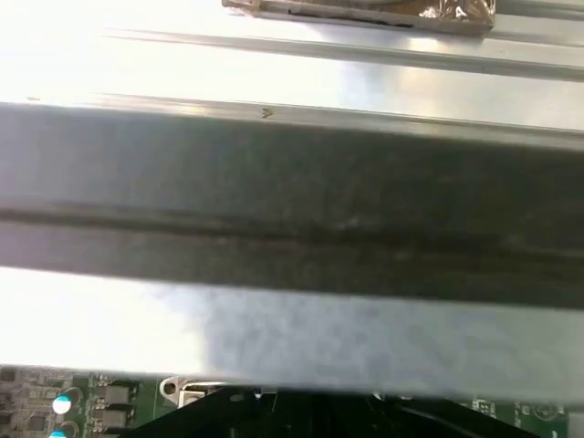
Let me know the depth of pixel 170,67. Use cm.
It's about 20.8cm away.
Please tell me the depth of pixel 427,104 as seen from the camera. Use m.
0.212m.
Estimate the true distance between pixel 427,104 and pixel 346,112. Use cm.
approx 4.8cm
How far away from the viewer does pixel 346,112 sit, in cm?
Pixel 346,112 sits about 21.0cm away.
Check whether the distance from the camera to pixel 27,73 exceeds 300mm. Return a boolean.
false
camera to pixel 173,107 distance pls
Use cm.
It's about 20.7cm away.
